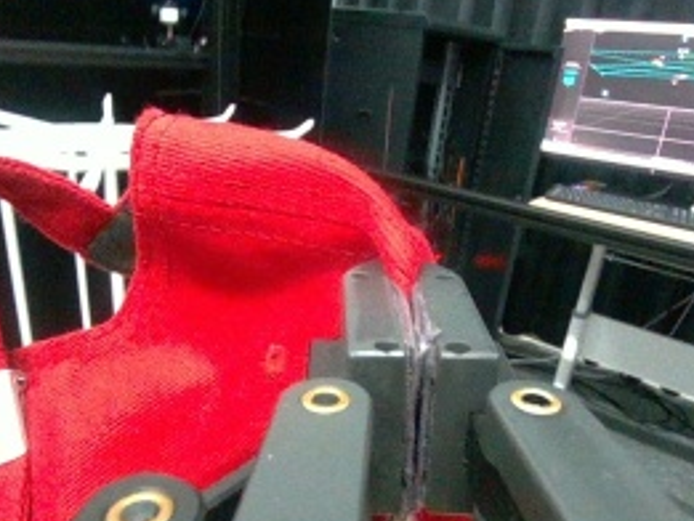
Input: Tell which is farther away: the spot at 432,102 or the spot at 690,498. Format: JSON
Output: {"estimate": "spot at 432,102"}
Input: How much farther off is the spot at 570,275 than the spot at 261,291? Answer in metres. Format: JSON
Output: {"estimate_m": 2.01}
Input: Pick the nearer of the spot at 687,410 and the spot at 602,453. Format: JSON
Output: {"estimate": "spot at 602,453"}
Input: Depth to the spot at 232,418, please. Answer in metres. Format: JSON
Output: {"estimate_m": 0.15}
